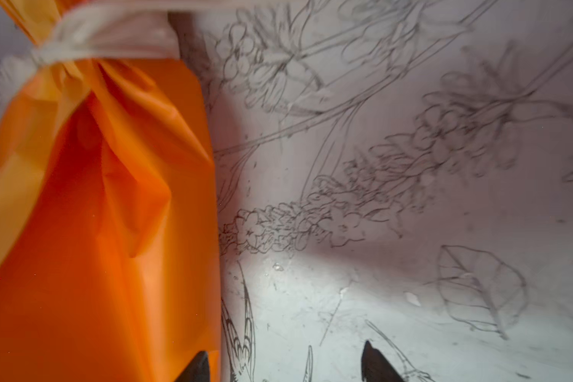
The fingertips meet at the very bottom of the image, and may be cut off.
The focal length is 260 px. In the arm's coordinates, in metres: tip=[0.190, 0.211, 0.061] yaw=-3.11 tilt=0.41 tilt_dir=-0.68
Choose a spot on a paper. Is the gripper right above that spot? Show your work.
Paper: pixel (436, 140)
Spot straight below the gripper: (313, 295)
Error right in the image ≈ 0.052 m
Error up in the image ≈ 0.076 m
Image right, in the arm's axes = (cos(yaw), sin(yaw)) = (cos(-3.11), sin(-3.11)) = (-1.000, -0.032)
Image up, in the arm's axes = (-sin(yaw), cos(yaw)) = (0.032, -1.000)
Move = error right · image right + error up · image up = 0.052 · (-1.000, -0.032) + 0.076 · (0.032, -1.000) = (-0.050, -0.078) m
Target = tip + move = (0.190, 0.211) + (-0.050, -0.078) = (0.140, 0.133) m
Distance to move = √((-0.050)² + (-0.078)²) = 0.093 m
Lined up (within 0.02 m)? 0.093 ≥ 0.02, so no
